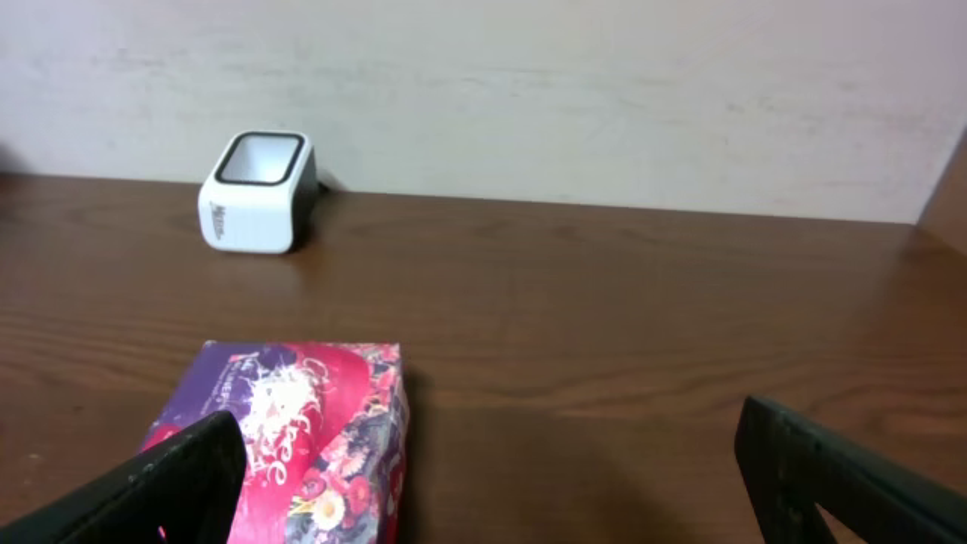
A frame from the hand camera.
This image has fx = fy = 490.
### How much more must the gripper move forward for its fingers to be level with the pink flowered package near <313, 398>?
Approximately 11.8 centimeters.

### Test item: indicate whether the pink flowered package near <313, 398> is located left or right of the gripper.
That's left.

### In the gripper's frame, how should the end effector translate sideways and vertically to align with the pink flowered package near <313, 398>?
You'd move 8.1 centimeters left and 8.4 centimeters down.

